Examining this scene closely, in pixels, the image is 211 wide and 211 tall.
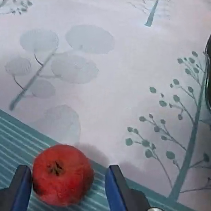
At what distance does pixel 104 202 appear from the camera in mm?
124

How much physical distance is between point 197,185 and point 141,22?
0.485 feet

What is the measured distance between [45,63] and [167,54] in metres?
0.10

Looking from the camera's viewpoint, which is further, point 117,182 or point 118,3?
point 118,3

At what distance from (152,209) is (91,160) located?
2.45 inches

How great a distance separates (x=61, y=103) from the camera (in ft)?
0.51

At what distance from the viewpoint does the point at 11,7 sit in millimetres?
214

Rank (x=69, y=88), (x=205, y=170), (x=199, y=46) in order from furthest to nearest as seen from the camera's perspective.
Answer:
1. (x=199, y=46)
2. (x=69, y=88)
3. (x=205, y=170)

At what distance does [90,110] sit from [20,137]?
0.168 feet

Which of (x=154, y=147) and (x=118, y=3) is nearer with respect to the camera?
(x=154, y=147)

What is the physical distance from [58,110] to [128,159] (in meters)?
0.06

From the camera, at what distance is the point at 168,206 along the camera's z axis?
0.12m

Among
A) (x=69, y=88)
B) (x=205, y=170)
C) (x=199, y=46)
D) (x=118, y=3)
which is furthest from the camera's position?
(x=118, y=3)

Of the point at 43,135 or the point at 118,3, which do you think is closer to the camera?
the point at 43,135

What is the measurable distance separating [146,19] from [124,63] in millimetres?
63

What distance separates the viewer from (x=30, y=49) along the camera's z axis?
182 millimetres

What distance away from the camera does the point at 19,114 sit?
151 millimetres

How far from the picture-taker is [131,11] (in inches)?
8.16

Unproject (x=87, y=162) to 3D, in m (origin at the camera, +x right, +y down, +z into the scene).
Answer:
(-0.009, 0.030, 0.114)

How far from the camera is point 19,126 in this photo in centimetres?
14.7

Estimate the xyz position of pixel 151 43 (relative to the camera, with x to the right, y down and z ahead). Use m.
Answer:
(0.041, -0.053, 0.186)

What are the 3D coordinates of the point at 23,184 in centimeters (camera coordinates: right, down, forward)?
(-3.8, 3.8, 9.6)

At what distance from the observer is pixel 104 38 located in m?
0.19
